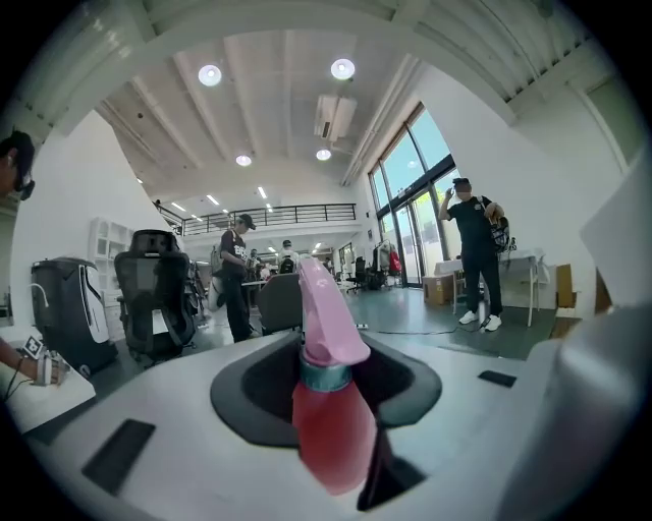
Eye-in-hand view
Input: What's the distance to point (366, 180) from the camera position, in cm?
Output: 527.6 cm
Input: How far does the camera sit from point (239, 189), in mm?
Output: 5397 mm
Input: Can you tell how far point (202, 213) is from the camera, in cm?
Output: 572.8 cm
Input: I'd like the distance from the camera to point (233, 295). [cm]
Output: 153.0 cm
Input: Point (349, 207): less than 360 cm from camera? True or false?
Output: False
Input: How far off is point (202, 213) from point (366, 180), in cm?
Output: 717.0 cm
